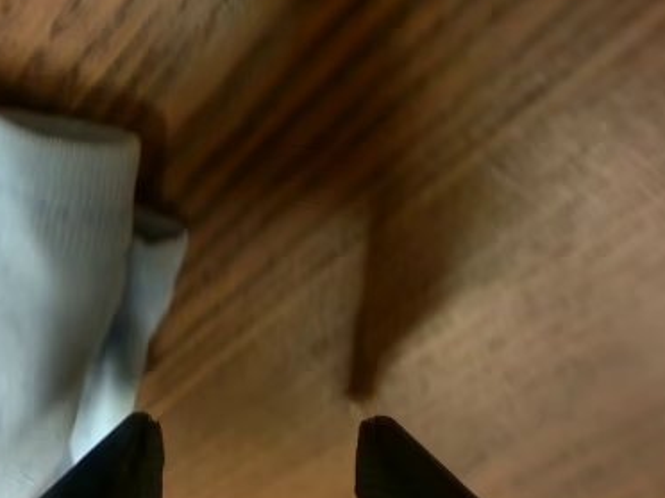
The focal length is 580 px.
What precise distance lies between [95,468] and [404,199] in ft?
0.178

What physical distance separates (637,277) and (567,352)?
16 mm

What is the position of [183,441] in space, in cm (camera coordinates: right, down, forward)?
(-3.0, 3.8, 11.2)

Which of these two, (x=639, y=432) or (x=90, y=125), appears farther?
(x=639, y=432)

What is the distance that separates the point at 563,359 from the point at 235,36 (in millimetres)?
72

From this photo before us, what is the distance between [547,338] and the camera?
0.317 ft

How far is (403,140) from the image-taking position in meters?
0.079

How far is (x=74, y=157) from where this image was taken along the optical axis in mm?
74

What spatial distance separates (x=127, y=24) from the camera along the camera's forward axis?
71mm

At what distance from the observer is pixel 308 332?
0.319 ft

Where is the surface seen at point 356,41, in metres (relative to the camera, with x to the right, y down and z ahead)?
(0.003, -0.026, 0.072)

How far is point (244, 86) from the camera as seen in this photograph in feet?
0.247

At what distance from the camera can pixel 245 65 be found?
0.242 feet

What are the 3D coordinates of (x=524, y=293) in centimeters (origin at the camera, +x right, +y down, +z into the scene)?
(2.9, 0.7, 9.2)

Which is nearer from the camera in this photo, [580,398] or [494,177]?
[494,177]

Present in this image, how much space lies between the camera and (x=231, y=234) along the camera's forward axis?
0.087 metres

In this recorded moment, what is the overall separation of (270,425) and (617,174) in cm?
7.1

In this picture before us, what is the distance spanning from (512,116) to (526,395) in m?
0.050

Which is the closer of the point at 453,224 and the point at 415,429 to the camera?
the point at 453,224

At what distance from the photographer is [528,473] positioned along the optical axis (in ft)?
0.373

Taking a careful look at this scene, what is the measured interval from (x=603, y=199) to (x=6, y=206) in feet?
0.270
